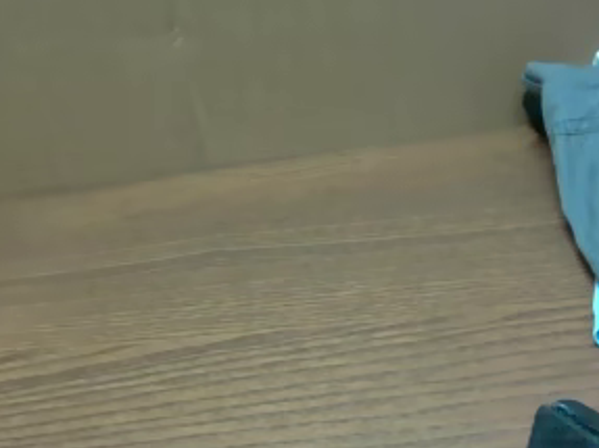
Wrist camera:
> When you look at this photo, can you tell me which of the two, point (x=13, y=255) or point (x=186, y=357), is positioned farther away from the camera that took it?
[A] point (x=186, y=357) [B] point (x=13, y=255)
[B]
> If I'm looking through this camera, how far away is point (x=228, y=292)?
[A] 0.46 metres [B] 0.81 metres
[A]
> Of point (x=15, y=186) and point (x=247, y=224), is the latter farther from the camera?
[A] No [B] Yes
[A]
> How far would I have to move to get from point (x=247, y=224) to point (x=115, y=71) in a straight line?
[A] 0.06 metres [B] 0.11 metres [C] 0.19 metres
[C]
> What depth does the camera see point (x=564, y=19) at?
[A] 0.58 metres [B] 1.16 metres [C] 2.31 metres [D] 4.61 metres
[A]
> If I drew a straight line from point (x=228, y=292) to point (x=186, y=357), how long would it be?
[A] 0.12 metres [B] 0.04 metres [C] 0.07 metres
[C]
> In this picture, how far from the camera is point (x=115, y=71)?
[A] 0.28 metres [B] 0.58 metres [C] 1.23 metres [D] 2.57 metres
[B]
